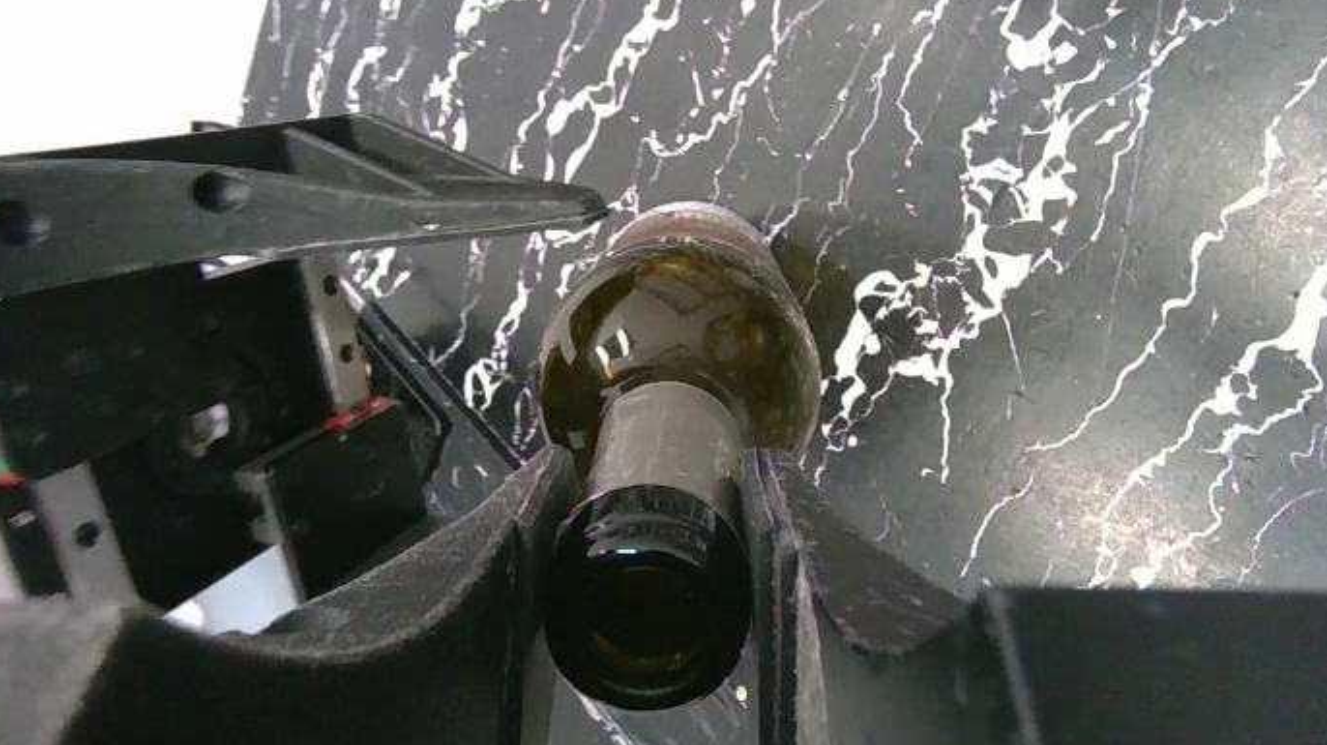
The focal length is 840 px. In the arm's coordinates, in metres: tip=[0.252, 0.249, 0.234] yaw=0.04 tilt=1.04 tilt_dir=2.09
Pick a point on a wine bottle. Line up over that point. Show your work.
Wine bottle: at (679, 329)
Spot straight below the gripper: (663, 465)
Error right in the image ~ -0.021 m
Error up in the image ~ 0.025 m
Image right, in the arm's axes = (cos(yaw), sin(yaw)) = (cos(0.04), sin(0.04)) = (0.999, 0.040)
Image up, in the arm's axes = (-sin(yaw), cos(yaw)) = (-0.040, 0.999)
Move = error right * image right + error up * image up = -0.021 * (0.999, 0.040) + 0.025 * (-0.040, 0.999) = (-0.022, 0.024) m
Goal = tip + move = (0.252, 0.249) + (-0.022, 0.024) = (0.230, 0.273) m
Distance to move = sqrt((-0.022)**2 + 0.024**2) = 0.033 m
Lined up to begin with (within 0.02 m)? 0.033 >= 0.02, so no
